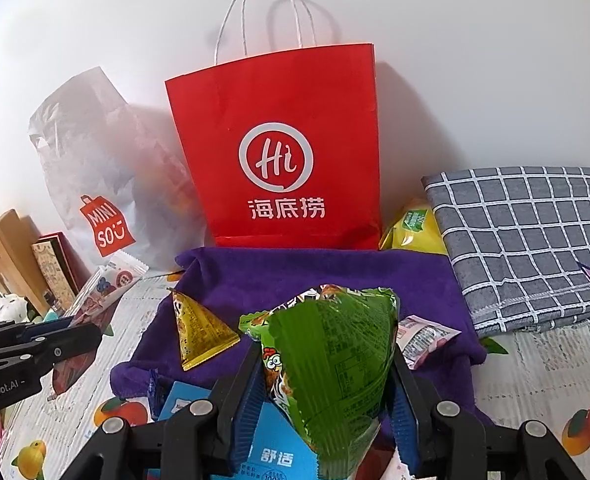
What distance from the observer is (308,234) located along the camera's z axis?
380 mm

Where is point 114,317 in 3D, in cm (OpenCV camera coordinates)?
(-27.1, 10.6, 38.4)

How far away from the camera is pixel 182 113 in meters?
0.312

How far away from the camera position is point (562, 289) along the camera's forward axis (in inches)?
9.81

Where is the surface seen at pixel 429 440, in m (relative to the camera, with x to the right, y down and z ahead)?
(0.033, 0.050, 0.059)

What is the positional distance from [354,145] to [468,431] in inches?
11.38

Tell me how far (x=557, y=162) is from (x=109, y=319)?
60.3cm

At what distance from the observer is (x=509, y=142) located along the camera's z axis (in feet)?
1.182

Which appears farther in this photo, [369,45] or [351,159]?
[351,159]

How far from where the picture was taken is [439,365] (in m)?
0.239

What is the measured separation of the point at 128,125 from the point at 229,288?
0.855 ft

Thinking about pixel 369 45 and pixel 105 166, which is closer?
pixel 369 45

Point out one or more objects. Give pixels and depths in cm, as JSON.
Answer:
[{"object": "yellow bag", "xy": [413, 233], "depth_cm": 36.0}, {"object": "grey checked folded cloth", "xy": [536, 238], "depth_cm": 30.5}, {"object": "blue tissue pack", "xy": [279, 476], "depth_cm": 15.0}, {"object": "puffy green snack bag", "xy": [334, 362], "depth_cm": 7.7}]

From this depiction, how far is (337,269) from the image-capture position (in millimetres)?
370

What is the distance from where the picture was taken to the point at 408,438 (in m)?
0.065

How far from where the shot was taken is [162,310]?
331 mm

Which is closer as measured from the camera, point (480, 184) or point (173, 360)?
point (173, 360)

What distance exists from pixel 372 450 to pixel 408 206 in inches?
12.39
